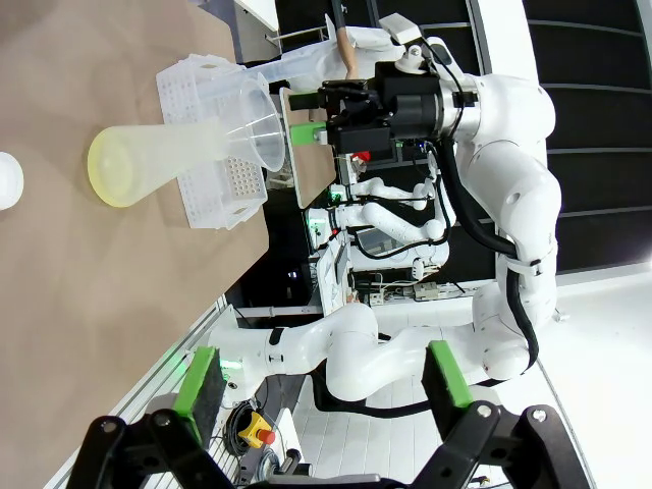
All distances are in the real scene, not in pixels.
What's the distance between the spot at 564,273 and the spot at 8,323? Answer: ~5421mm
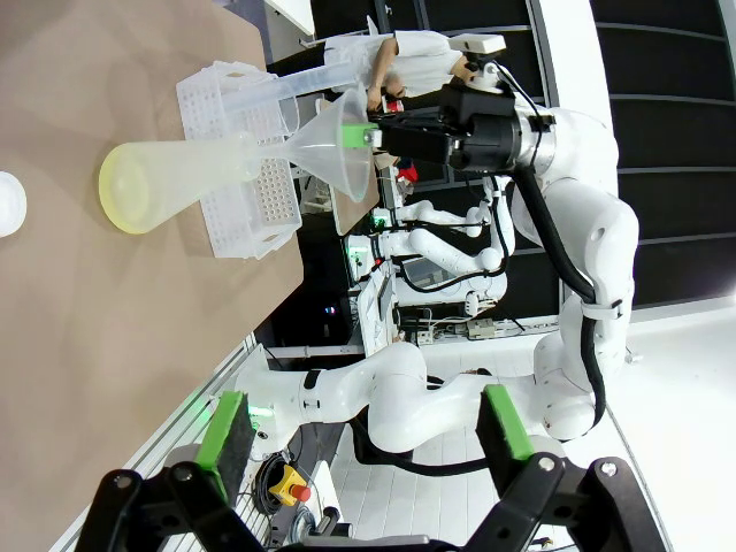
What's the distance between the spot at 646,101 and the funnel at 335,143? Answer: ~4937mm
